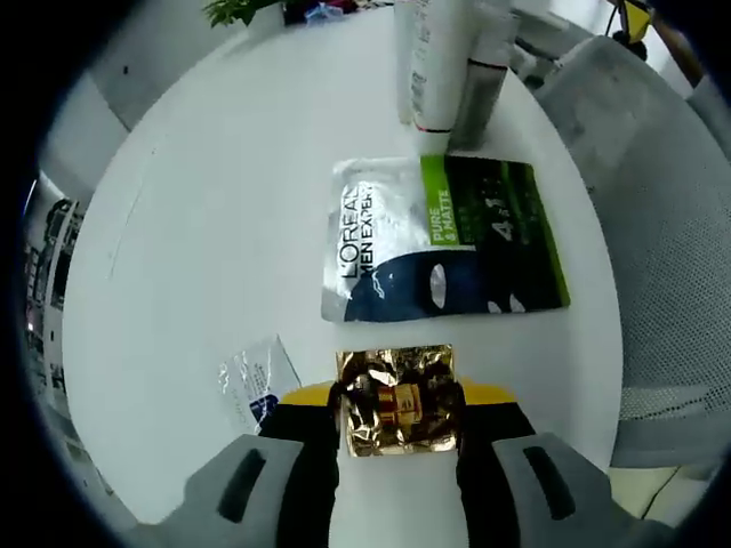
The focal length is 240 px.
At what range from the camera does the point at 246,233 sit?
15.4cm

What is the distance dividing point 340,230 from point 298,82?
0.250 metres

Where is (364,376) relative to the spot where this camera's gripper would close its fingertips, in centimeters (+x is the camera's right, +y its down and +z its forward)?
(-1.1, 0.2, 0.1)

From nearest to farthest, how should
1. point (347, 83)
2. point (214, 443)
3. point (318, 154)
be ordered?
1. point (214, 443)
2. point (318, 154)
3. point (347, 83)

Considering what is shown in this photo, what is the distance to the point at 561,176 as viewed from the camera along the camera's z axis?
0.538ft

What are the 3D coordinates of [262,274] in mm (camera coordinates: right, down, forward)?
(-84, -4, 145)

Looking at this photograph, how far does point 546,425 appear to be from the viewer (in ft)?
0.366

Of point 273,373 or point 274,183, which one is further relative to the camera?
point 274,183

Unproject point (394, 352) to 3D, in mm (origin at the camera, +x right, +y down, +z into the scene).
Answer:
(3, 39, 129)

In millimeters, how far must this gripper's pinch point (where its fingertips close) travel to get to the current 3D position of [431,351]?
28

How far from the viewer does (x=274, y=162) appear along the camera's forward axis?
0.567 ft

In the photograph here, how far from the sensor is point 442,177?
157 millimetres

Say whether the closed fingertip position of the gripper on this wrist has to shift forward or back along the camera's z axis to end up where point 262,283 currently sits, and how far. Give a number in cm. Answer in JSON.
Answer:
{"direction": "forward", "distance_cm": 1.9}

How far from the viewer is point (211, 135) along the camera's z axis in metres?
0.200

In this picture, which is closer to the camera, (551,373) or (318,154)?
(551,373)

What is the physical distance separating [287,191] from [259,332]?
0.342ft

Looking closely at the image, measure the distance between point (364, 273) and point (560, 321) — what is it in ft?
0.433

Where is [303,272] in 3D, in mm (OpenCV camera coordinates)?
(-54, -5, 144)

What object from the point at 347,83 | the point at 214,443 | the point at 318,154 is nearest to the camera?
the point at 214,443

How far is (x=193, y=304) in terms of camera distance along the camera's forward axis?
0.140 metres

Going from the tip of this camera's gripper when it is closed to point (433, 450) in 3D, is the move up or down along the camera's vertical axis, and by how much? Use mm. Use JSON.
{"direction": "down", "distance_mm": 44}

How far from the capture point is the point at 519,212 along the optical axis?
15.0cm

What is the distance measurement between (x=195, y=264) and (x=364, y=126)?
0.607ft

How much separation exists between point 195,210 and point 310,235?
13.4 centimetres

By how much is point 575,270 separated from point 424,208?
12.1 centimetres

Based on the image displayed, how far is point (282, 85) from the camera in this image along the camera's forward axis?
221mm
